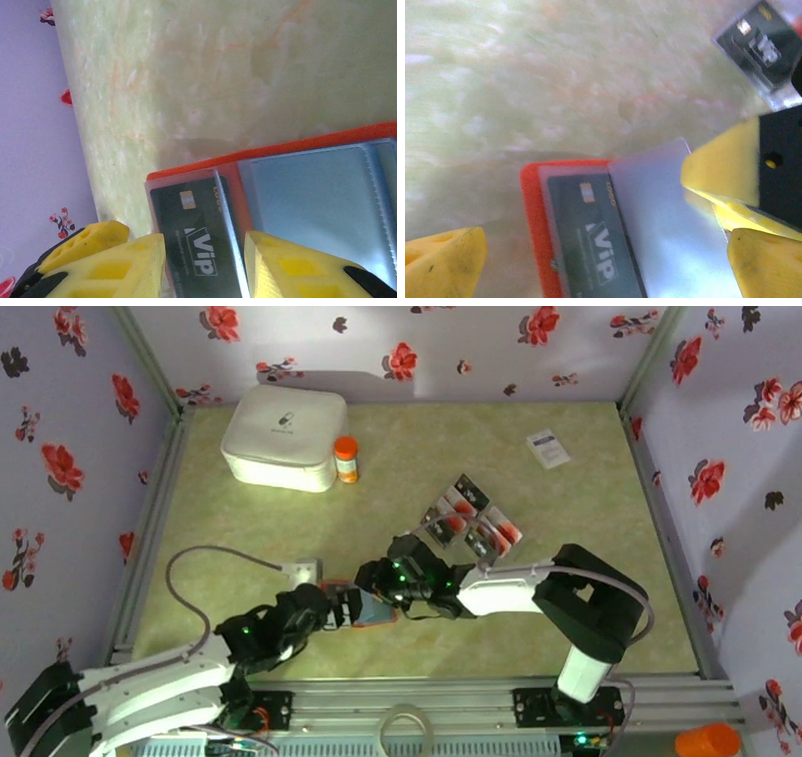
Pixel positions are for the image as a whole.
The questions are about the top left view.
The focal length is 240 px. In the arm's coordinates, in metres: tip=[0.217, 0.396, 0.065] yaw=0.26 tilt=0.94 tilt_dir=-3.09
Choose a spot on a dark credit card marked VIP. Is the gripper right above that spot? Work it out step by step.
Dark credit card marked VIP: at (198, 242)
Going straight down, the gripper lands at: (272, 210)
Error right in the image ~ -0.037 m
Error up in the image ~ -0.031 m
Image right, in the arm's axes = (cos(yaw), sin(yaw)) = (cos(0.26), sin(0.26)) = (0.966, 0.257)
Image up, in the arm's axes = (-sin(yaw), cos(yaw)) = (-0.257, 0.966)
Move = error right * image right + error up * image up = -0.037 * (0.966, 0.257) + (-0.031) * (-0.257, 0.966) = (-0.028, -0.039) m
New position = tip + move = (0.217, 0.396) + (-0.028, -0.039) = (0.189, 0.357) m
Distance to move = sqrt((-0.028)**2 + (-0.039)**2) = 0.048 m
Lined up (within 0.02 m)? 0.048 >= 0.02, so no
